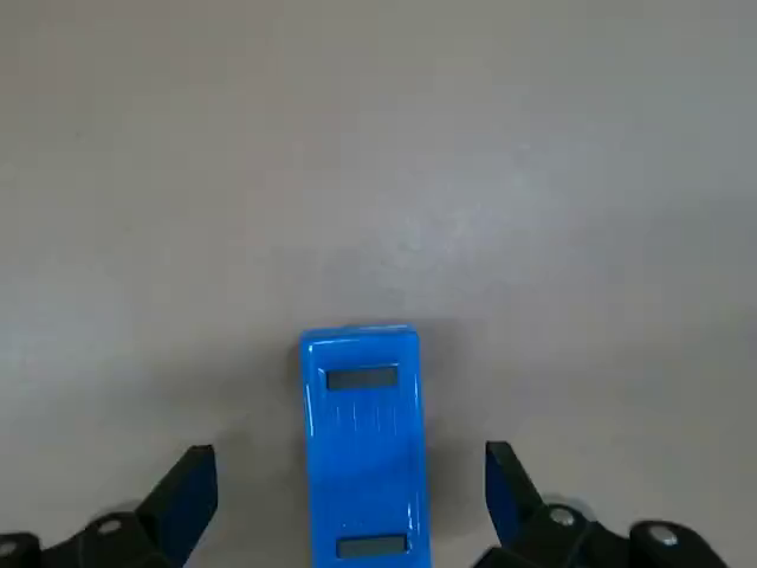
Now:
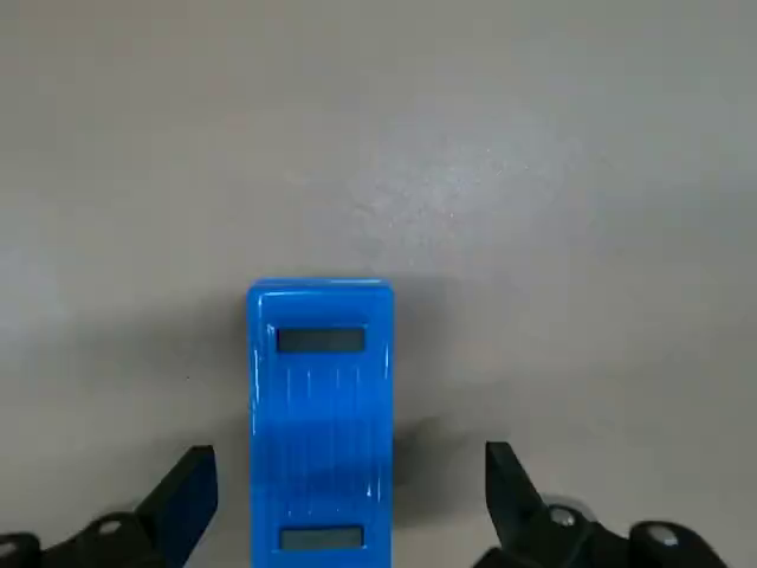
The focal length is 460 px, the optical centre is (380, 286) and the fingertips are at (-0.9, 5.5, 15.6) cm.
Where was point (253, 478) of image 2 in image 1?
[312, 497]
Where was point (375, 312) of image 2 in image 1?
[405, 353]
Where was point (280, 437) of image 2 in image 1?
[333, 461]
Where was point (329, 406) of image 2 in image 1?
[371, 433]
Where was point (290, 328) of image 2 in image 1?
[337, 370]
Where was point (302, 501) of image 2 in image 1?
[353, 514]
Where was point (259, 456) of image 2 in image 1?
[316, 477]
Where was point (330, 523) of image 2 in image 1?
[378, 533]
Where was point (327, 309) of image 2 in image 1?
[365, 352]
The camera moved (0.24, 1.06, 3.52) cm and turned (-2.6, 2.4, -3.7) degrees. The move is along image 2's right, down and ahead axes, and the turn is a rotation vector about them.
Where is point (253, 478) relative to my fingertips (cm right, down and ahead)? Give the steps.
In image 1: (312, 497)
Lens distortion: small
With the camera's turn undone = (312, 497) rotated by (2.6, -2.4, 3.7) degrees = (281, 468)
Shift in x = 281 - 253 = 28 px
Pixels from centre = 281 - 380 = -99 px
Depth = (focal length * move right - pixels from centre * move ahead) / shift = (460 * 0.24 - (-99) * 3.52) / 28 = (110.4 - (-348.48)) / 28 = 458.88 / 28 = 16.4 cm
Right of the camera = (x - centre x) * depth / focal length = (253 - 380) * 16.4 / 460 = -4.5 cm
Down from the camera = (y - centre y) * depth / focal length = (478 - 286) * 16.4 / 460 = 6.8 cm
Offset = (right, down, depth) - fingertips = (-4.5, 6.8, 16.4) - (-0.9, 5.5, 15.6) = (-3.6, 1.3, 0.8) cm
Would closing now pinch that exact spot? maybe
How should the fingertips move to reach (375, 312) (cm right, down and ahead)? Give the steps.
In image 1: (405, 353)
Lens distortion: small
With the camera's turn undone = (405, 353) rotated by (2.6, -2.4, 3.7) degrees = (382, 333)
Shift in y = 333 - 312 = 21 px
Pixels from centre = 333 - 286 = 47 px
Depth = (focal length * move down - pixels from centre * move ahead) / shift = (460 * 1.06 - 47 * 3.52) / 21 = (487.6 - 165.44) / 21 = 322.16 / 21 = 15.3 cm
Right of the camera = (x - centre x) * depth / focal length = (375 - 380) * 15.3 / 460 = -0.2 cm
Down from the camera = (y - centre y) * depth / focal length = (312 - 286) * 15.3 / 460 = 0.9 cm
Offset = (right, down, depth) - fingertips = (-0.2, 0.9, 15.3) - (-0.9, 5.5, 15.6) = (0.7, -4.6, -0.3) cm
Would closing now pinch that exact spot? no
